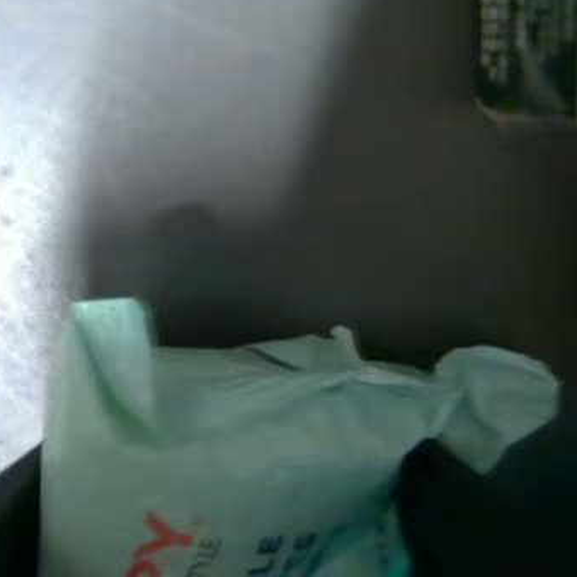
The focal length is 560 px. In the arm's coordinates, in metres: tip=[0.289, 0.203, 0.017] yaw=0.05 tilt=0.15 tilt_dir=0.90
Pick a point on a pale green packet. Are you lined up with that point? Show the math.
Pale green packet: at (242, 458)
Going straight down, the gripper lands at: (222, 467)
Offset right in the picture ≈ 0.001 m
Offset up in the picture ≈ 0.016 m
Picture right, in the arm's axes = (cos(yaw), sin(yaw)) = (cos(0.05), sin(0.05)) = (0.999, 0.050)
Picture up, in the arm's axes = (-sin(yaw), cos(yaw)) = (-0.050, 0.999)
Move = offset right × picture right + offset up × picture up = 0.001 × (0.999, 0.050) + 0.016 × (-0.050, 0.999) = (0.000, 0.016) m
New position = tip + move = (0.289, 0.203) + (0.000, 0.016) = (0.289, 0.219) m
Length of the move = √(0.000² + 0.016²) = 0.016 m
Lined up (within 0.02 m)? 0.016 < 0.02, so yes
